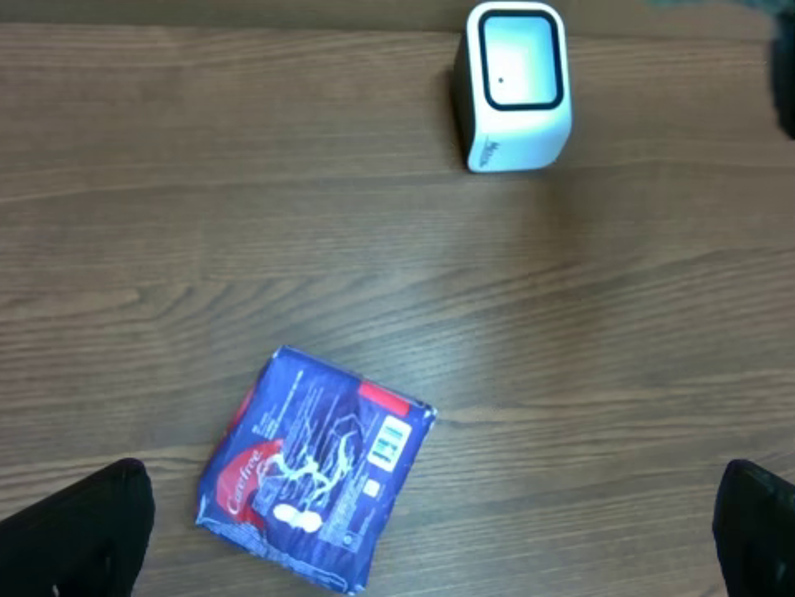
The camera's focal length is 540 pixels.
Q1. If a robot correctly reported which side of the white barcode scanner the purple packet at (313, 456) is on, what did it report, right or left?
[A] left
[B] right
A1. [A]

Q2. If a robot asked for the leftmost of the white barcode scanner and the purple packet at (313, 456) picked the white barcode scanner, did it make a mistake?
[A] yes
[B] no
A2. [A]

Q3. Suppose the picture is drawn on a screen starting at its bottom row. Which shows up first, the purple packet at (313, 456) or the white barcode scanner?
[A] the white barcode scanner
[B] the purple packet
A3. [B]

